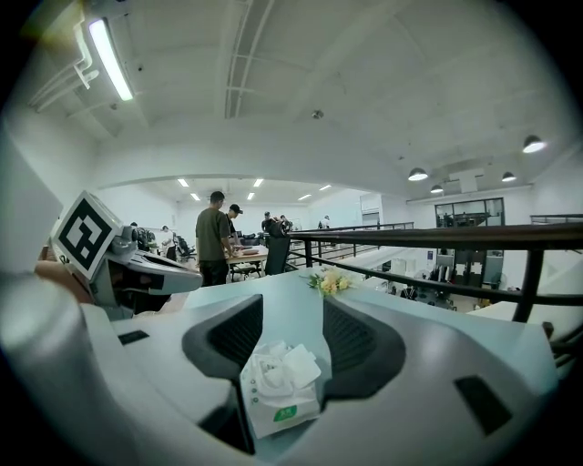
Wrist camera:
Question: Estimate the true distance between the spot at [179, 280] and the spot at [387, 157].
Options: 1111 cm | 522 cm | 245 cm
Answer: 522 cm

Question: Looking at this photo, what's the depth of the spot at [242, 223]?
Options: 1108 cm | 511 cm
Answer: 511 cm

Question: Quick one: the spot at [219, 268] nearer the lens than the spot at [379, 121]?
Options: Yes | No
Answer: Yes

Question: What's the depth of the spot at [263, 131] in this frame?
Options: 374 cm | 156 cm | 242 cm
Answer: 242 cm

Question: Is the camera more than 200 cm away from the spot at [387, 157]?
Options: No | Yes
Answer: Yes

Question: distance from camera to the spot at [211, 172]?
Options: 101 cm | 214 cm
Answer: 214 cm

